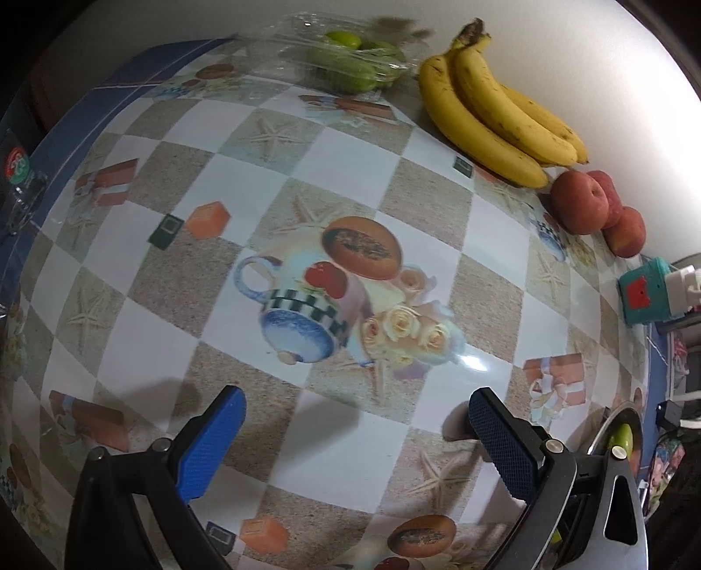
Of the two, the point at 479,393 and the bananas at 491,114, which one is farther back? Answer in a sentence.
It would be the bananas at 491,114.
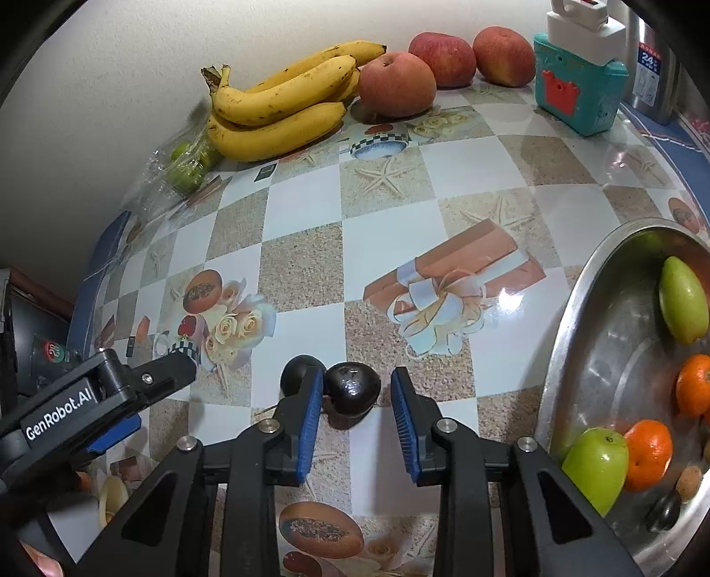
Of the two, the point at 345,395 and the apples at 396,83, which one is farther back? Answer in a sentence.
It would be the apples at 396,83.
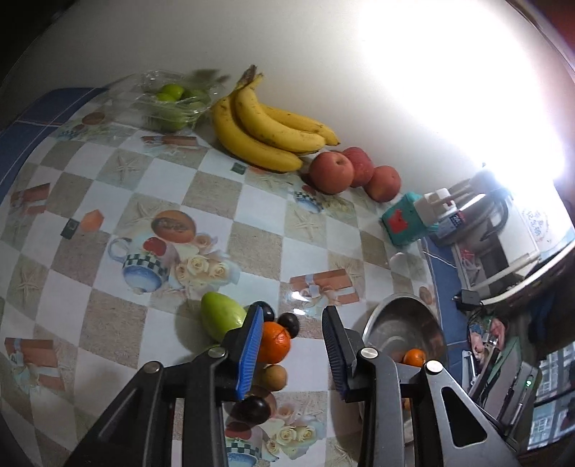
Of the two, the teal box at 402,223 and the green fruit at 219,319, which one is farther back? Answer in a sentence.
It would be the teal box.
